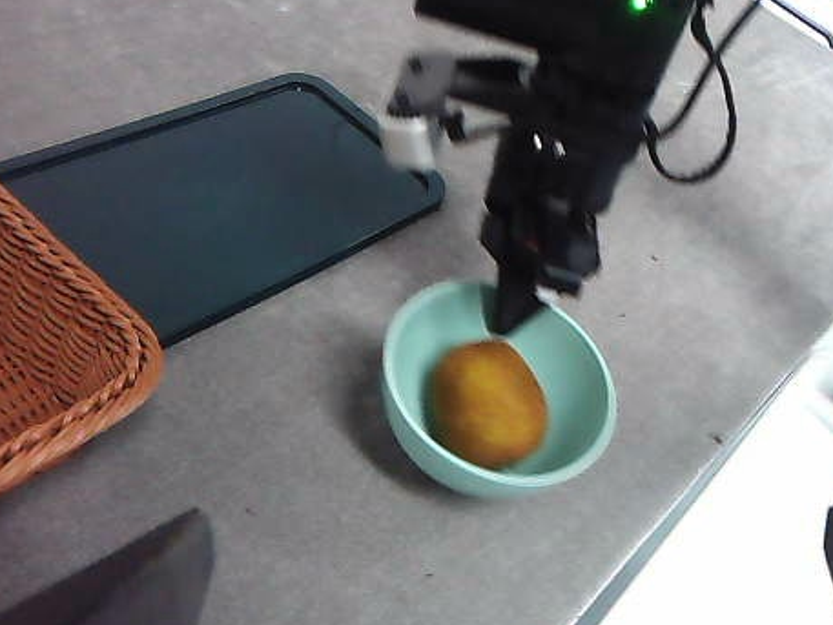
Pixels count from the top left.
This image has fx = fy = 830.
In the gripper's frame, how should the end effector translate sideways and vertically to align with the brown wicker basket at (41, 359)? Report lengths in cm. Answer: 23.3 cm left and 8.4 cm down.
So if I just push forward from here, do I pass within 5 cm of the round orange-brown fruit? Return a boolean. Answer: False
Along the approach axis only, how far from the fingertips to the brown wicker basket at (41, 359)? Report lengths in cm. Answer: 26.6 cm.
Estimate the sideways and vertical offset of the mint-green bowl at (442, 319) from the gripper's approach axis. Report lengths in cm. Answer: 4.4 cm left and 8.0 cm down.
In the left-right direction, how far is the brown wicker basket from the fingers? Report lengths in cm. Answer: 23.3 cm left.
